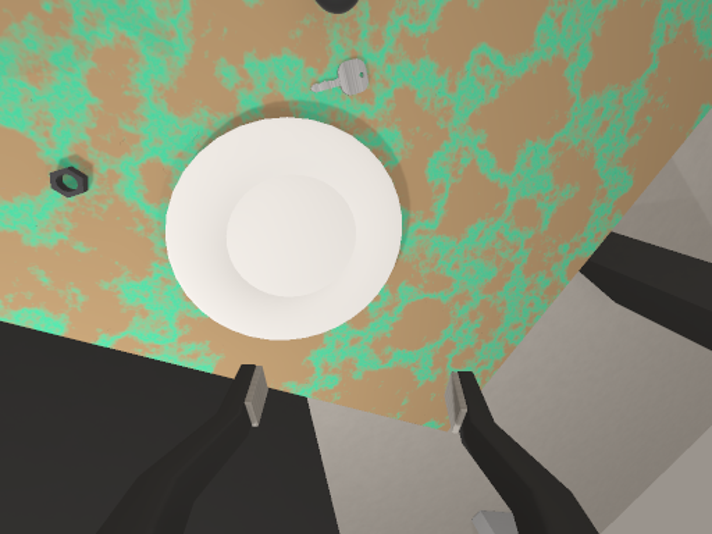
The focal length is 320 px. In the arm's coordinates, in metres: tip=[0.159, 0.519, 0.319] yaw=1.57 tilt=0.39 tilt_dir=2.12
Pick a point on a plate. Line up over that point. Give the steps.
Plate: pixel (284, 228)
Spot straight below the gripper: (282, 213)
Error right in the picture ~ 0.001 m
Error up in the picture ~ -0.015 m
Picture right, in the arm's axes = (cos(yaw), sin(yaw)) = (cos(1.57), sin(1.57)) = (0.001, 1.000)
Picture up, in the arm's axes = (-sin(yaw), cos(yaw)) = (-1.000, 0.001)
Move = error right * picture right + error up * picture up = 0.001 * (0.001, 1.000) + (-0.015) * (-1.000, 0.001) = (0.015, 0.001) m
Target = tip + move = (0.159, 0.519) + (0.015, 0.001) = (0.174, 0.520) m
Length of the move = sqrt(0.015**2 + 0.001**2) = 0.015 m
Lined up to begin with (within 0.02 m)? 0.015 < 0.02, so yes
